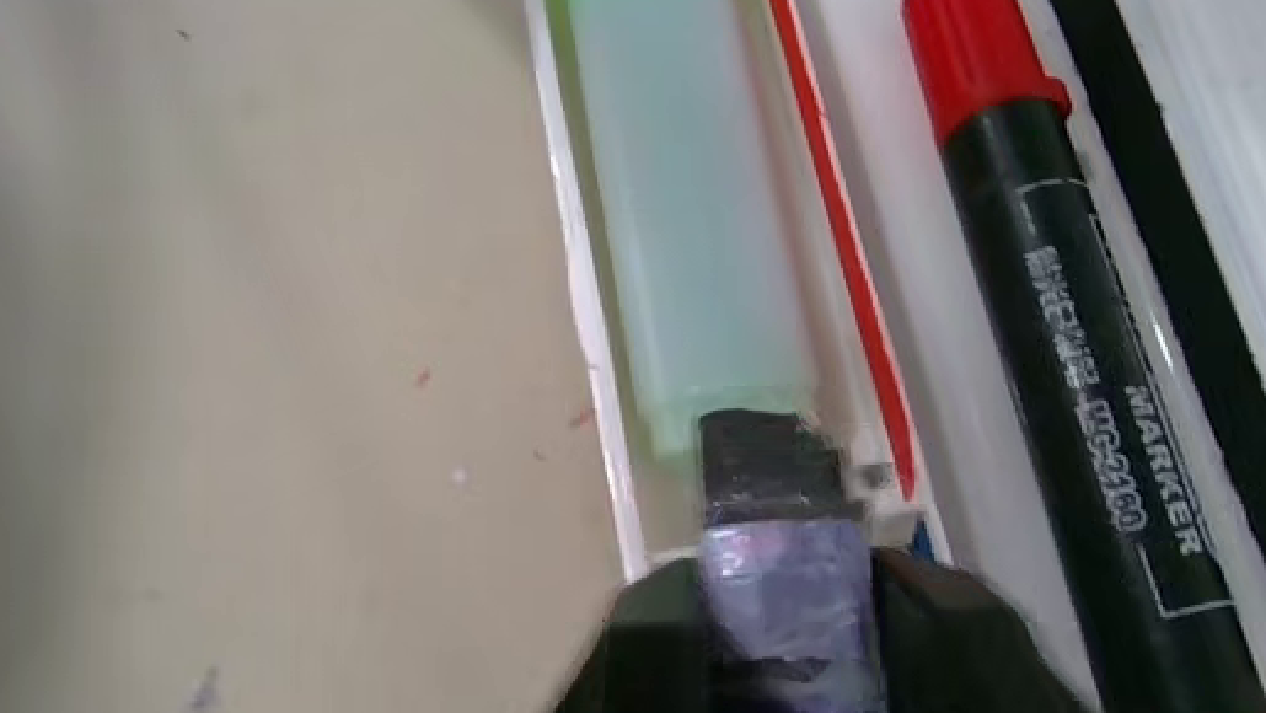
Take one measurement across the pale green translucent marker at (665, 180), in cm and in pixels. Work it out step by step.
Actual size ≈ 2.5 cm
Endpoints: (601, 191), (770, 163)
Apparent size = √((770 - 601)² + (191 - 163)²) = 171 px
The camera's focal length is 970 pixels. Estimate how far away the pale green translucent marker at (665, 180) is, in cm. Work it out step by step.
Distance from the camera = focal length × actual size / apparent size = 970 × 2.5 / 171 = 14.2 cm
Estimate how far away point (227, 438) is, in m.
0.14
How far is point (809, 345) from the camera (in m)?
0.14
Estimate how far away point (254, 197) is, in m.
0.15
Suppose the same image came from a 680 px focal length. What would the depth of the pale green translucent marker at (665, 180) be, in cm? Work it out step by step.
Distance from the camera = focal length × actual size / apparent size = 680 × 2.5 / 171 = 9.9 cm
